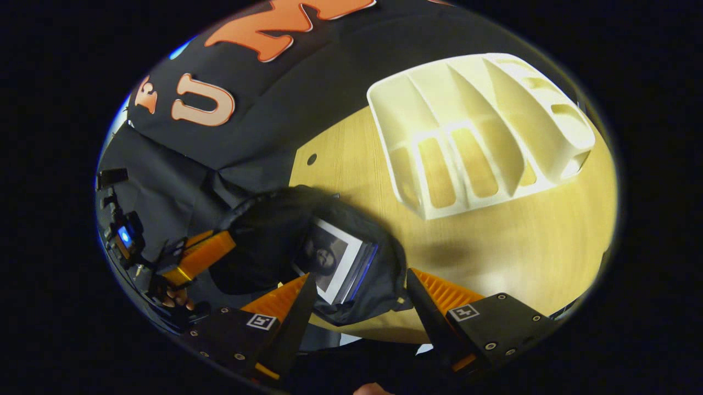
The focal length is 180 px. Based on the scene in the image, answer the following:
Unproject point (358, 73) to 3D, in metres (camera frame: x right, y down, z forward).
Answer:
(0.017, -0.420, 0.378)

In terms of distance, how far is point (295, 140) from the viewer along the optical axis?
703 mm

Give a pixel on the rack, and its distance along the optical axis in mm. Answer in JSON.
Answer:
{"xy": [477, 131], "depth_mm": 269}

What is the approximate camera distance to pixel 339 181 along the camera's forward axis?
0.500 metres

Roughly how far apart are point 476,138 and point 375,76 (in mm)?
351

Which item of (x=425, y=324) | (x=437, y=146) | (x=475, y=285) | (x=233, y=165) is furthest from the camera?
(x=233, y=165)

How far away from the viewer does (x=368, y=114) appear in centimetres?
51.9

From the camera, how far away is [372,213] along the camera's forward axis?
1.266 ft

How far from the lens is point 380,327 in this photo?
26.6 centimetres

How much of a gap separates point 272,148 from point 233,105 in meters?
0.335

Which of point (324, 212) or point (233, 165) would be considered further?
point (233, 165)

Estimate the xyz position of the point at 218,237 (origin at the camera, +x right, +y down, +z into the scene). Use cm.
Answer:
(-17.8, 5.4, 18.0)

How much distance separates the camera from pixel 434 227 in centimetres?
28.3

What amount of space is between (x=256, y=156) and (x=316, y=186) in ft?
1.542

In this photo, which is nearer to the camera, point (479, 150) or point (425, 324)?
point (425, 324)

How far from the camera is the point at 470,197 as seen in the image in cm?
25.3

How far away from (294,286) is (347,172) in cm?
40.9

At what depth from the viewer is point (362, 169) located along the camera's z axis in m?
0.456
